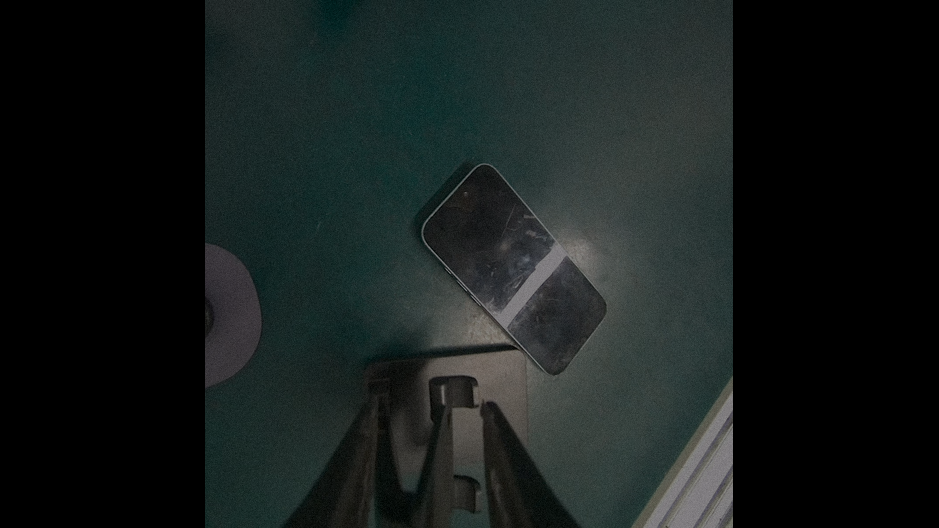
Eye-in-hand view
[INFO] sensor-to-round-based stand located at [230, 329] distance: 185 millimeters
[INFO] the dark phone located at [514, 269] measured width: 73 millimeters
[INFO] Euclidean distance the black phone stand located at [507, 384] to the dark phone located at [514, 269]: 77 millimeters
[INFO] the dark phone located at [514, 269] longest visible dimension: 154 millimeters
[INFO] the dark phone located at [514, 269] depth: 214 millimeters
